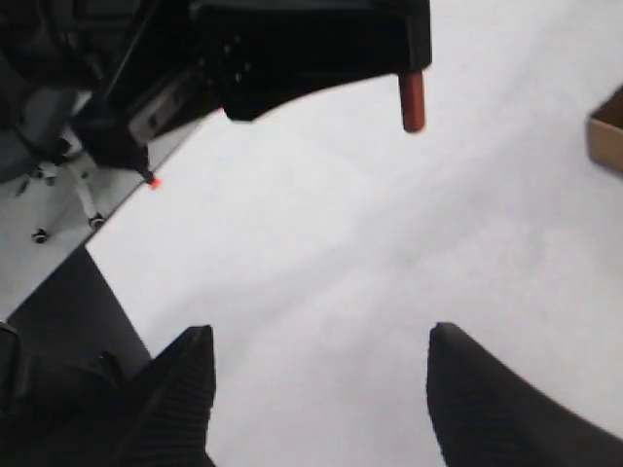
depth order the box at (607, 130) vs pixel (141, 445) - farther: box at (607, 130)
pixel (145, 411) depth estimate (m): 0.078
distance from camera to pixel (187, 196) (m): 0.602
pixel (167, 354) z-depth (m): 0.098
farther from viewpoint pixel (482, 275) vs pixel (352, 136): pixel (352, 136)
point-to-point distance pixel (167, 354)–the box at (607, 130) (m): 0.350
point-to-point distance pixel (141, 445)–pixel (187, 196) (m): 0.549
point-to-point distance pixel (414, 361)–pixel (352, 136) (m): 0.251
